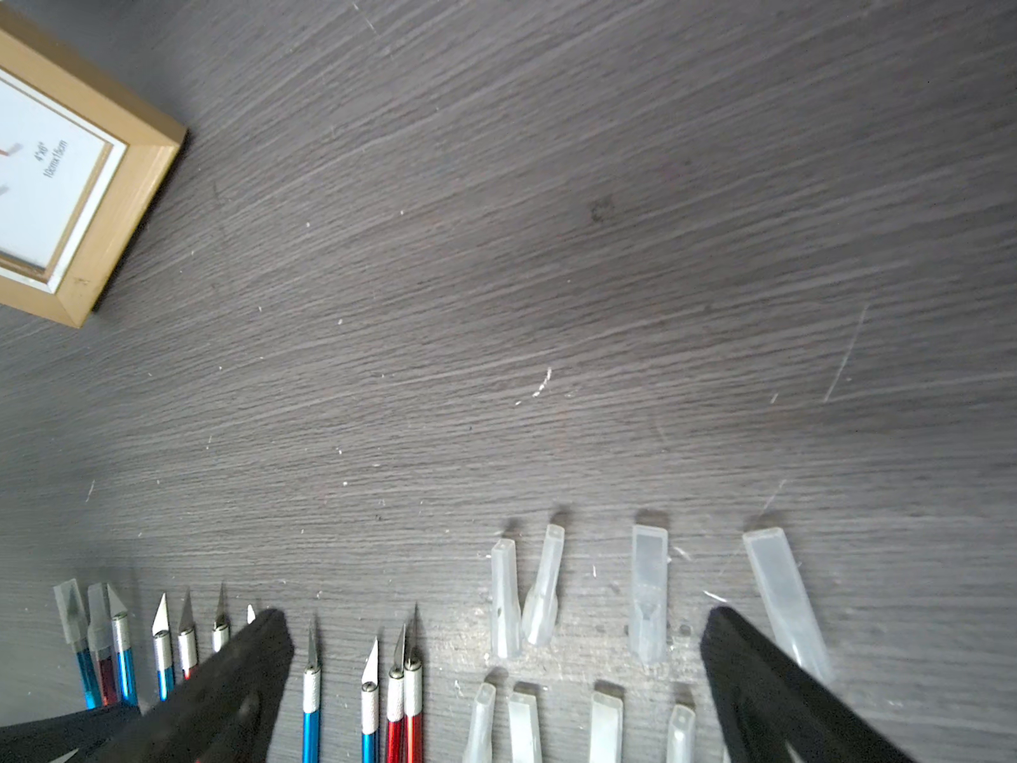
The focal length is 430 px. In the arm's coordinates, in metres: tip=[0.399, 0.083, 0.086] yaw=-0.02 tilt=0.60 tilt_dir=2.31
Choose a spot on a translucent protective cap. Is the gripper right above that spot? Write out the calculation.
Translucent protective cap: at (541, 597)
Where the gripper would land: (590, 521)
Error right in the picture ≈ -0.018 m
Error up in the picture ≈ -0.029 m
Picture right, in the arm's axes = (cos(yaw), sin(yaw)) = (cos(-0.02), sin(-0.02)) = (1.000, -0.020)
Picture up, in the arm's axes = (-sin(yaw), cos(yaw)) = (0.020, 1.000)
Move = error right · picture right + error up · picture up = -0.018 · (1.000, -0.020) + (-0.029) · (0.020, 1.000) = (-0.019, -0.029) m
Goal = tip + move = (0.399, 0.083) + (-0.019, -0.029) = (0.380, 0.054) m
Length of the move = √((-0.019)² + (-0.029)²) = 0.035 m
Lined up (within 0.02 m)? 0.035 ≥ 0.02, so no
